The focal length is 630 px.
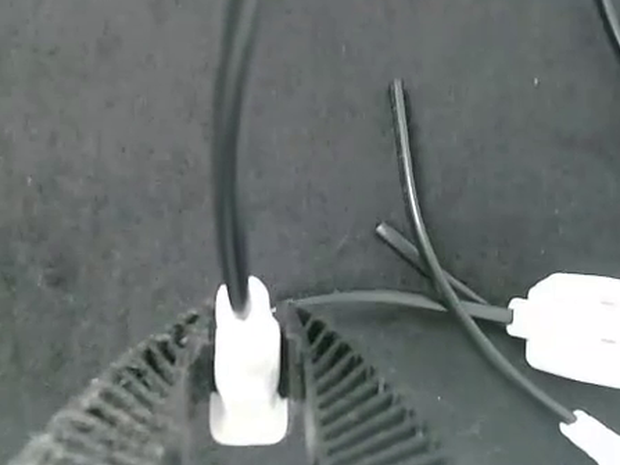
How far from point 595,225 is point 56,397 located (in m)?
0.185

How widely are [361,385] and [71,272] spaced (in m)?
0.131

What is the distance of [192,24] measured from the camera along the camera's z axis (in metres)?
0.211

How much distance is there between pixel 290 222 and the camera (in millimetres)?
208

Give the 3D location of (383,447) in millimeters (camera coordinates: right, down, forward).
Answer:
(10, 31, 90)

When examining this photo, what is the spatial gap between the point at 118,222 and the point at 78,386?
0.054m

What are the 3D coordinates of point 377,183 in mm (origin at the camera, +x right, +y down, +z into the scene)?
(23, -16, 211)

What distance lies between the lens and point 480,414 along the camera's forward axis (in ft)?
0.686

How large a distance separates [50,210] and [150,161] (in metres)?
0.036

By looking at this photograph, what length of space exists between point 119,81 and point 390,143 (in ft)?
0.304

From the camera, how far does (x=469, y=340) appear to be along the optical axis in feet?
0.691

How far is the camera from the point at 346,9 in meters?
0.215

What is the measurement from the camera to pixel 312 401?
0.329 feet

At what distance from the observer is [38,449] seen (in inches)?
3.41

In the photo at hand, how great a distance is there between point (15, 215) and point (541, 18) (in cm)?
18.7

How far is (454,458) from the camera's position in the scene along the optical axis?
8.9 centimetres

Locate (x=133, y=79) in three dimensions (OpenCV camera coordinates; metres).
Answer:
(-0.059, -0.051, 0.208)

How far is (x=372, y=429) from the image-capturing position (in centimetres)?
9.3
